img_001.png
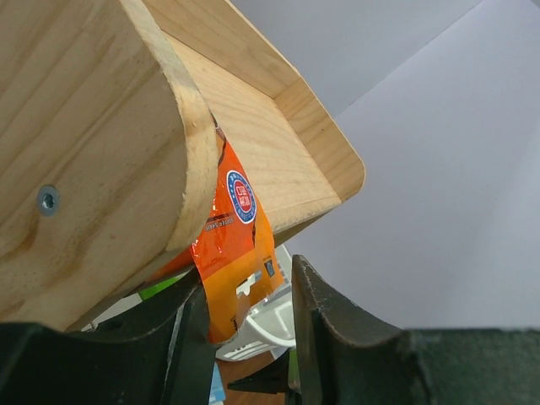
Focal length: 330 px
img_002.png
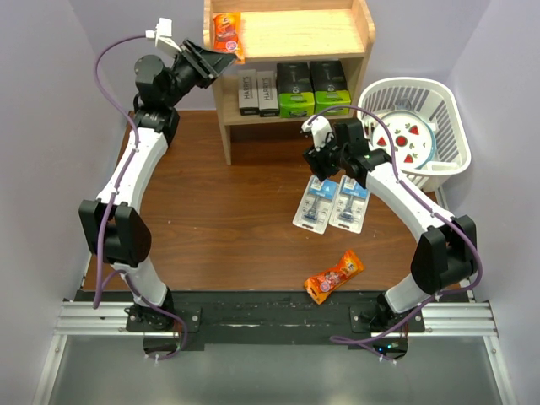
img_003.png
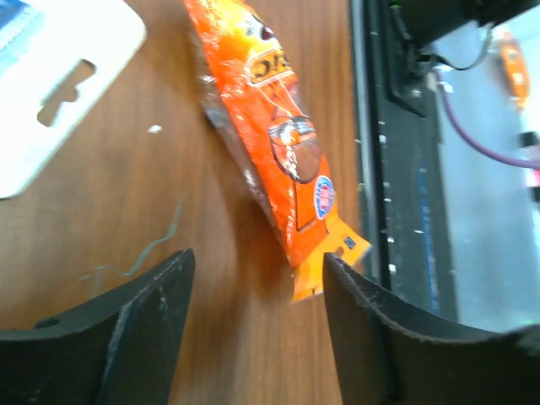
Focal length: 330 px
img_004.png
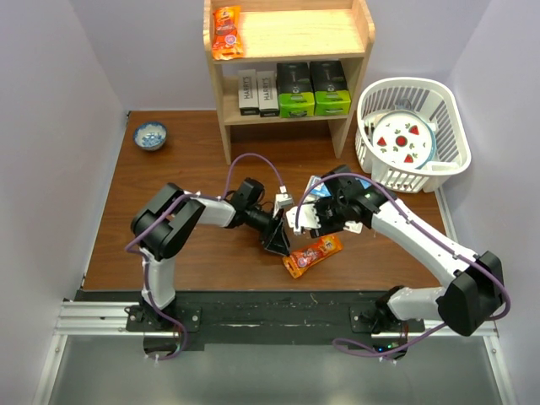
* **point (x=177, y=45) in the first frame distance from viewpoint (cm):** 26.6
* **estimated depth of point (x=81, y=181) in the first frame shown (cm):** 9.5
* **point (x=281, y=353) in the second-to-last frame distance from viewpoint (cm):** 18.0
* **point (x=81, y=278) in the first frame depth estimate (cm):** 9.9
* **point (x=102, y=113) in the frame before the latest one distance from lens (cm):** 14.0
